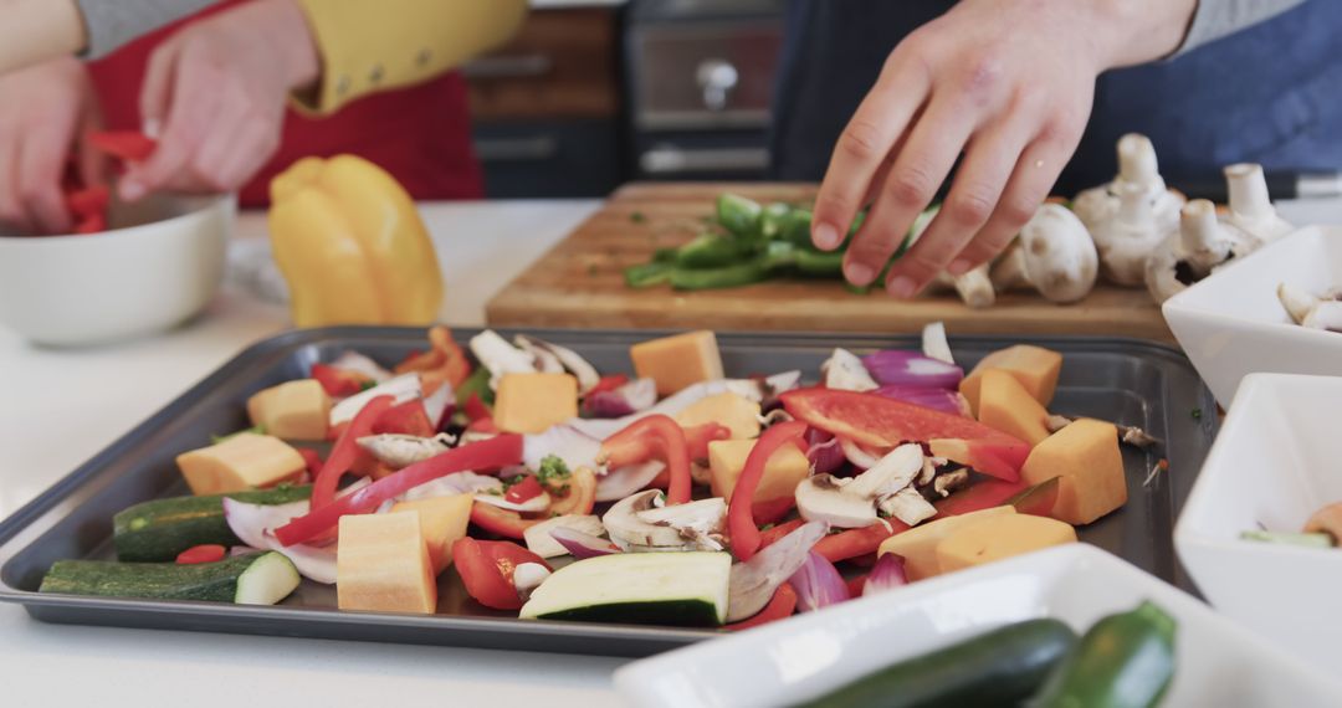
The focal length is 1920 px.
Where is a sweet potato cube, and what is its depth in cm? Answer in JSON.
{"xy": [1000, 539], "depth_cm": 66.1}
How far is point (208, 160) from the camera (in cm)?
104.2
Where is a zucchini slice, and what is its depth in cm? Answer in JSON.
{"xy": [636, 589], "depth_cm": 66.5}
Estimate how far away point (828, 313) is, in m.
0.952
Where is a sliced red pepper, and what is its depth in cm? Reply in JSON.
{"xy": [404, 483], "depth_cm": 78.4}
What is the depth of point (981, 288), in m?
0.924
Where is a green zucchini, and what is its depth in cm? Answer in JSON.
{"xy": [180, 578], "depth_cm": 72.0}
